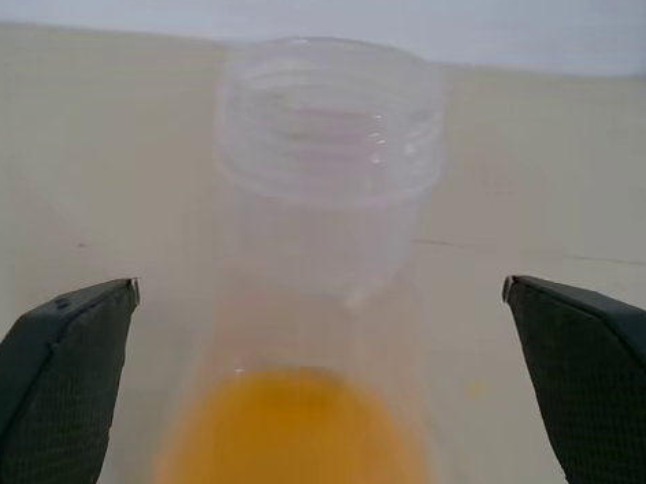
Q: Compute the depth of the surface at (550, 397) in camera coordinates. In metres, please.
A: About 0.087 m
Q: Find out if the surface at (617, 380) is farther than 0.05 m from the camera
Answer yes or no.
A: Yes
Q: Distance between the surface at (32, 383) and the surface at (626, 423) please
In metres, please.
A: About 0.072 m
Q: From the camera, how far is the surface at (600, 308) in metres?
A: About 0.077 m
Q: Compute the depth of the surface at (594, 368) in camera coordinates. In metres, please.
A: About 0.075 m
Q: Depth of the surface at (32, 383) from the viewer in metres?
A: About 0.059 m
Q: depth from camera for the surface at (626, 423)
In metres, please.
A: About 0.069 m
